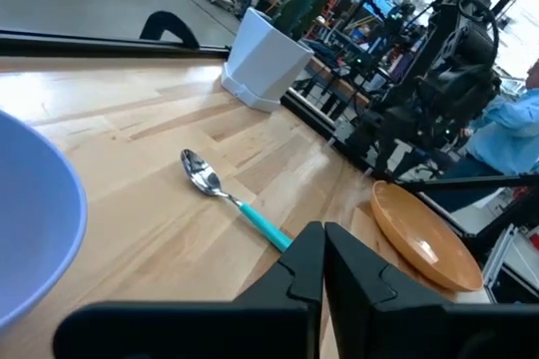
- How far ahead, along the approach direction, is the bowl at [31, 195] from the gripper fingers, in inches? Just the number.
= 2.3
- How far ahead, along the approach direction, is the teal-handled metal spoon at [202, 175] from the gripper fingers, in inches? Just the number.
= 9.2
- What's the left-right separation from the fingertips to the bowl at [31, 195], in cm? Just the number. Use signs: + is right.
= -15.2
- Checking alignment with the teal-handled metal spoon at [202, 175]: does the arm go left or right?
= left
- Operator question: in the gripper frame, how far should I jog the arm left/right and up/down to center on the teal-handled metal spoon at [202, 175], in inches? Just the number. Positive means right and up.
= (-4.6, -2.2)
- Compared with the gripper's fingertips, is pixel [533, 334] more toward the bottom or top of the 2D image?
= bottom
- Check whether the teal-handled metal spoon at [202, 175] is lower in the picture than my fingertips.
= no
